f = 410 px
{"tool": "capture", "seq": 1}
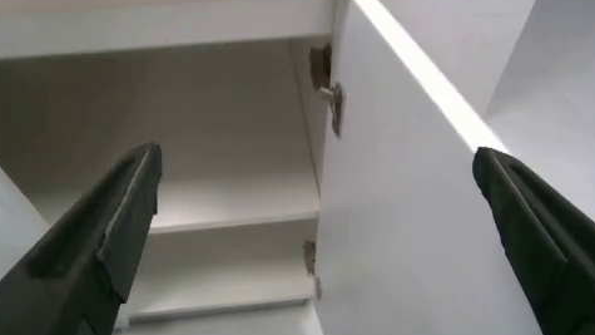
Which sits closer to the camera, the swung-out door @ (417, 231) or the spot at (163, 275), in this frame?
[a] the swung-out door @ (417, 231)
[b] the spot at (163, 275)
a
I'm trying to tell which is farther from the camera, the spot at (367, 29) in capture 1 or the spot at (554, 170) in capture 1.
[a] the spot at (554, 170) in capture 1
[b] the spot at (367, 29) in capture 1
a
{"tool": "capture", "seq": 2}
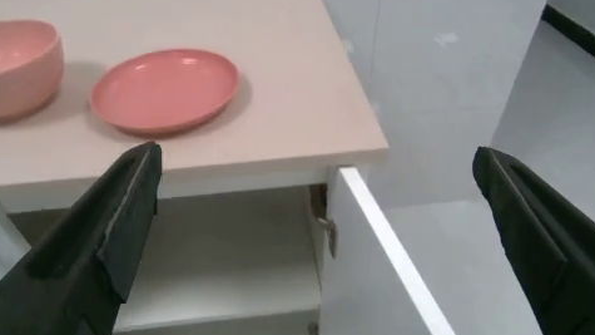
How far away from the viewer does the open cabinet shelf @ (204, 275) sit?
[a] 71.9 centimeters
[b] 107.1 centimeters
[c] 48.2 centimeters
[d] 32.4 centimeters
a
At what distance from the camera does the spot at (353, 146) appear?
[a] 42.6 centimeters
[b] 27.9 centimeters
a
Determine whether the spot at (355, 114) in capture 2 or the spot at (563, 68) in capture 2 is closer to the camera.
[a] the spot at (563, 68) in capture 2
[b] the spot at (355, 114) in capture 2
b
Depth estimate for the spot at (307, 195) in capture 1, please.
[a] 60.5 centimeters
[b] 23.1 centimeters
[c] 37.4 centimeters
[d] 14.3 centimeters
a
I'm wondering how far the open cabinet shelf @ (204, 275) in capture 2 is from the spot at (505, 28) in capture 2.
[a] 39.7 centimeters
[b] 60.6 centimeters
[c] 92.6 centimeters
c
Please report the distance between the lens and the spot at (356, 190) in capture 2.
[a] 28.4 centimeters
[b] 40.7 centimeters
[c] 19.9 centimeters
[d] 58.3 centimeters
b
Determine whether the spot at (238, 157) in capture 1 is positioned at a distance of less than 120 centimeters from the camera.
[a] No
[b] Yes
b
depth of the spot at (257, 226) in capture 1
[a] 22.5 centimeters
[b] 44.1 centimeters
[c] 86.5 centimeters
c
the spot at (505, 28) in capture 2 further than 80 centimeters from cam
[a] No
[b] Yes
b
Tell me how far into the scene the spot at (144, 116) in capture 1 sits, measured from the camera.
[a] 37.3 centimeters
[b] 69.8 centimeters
b
